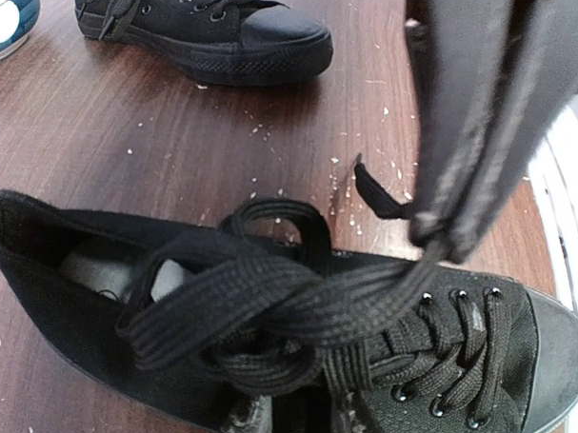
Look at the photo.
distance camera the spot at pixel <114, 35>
Roughly 7.0 inches.
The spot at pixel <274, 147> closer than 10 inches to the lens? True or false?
True.
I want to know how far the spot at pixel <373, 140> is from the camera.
7.6 inches or so.
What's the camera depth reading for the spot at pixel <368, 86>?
Depth: 8.6 inches.
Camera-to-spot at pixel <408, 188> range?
It's 6.9 inches away.
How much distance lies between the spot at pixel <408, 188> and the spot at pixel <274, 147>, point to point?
It's about 3.2 inches.
